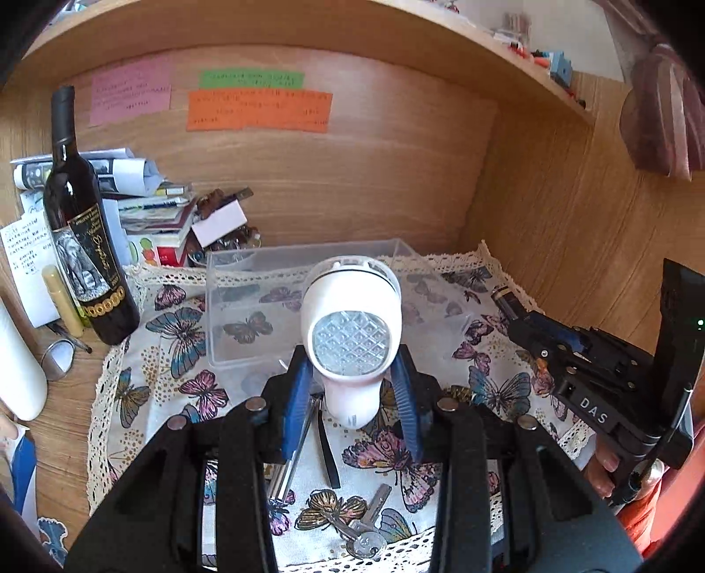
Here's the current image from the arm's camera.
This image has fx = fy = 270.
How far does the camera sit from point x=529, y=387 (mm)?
Around 253 millimeters.
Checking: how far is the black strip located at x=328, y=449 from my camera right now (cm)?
Around 19.5 centimeters.
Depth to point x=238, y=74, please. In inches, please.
Around 10.1 inches.
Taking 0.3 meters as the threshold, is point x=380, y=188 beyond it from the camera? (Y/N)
Y.
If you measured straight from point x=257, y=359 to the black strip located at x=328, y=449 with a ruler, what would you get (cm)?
Around 9.9 centimeters.
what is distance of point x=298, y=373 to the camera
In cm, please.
Around 9.7 centimeters.
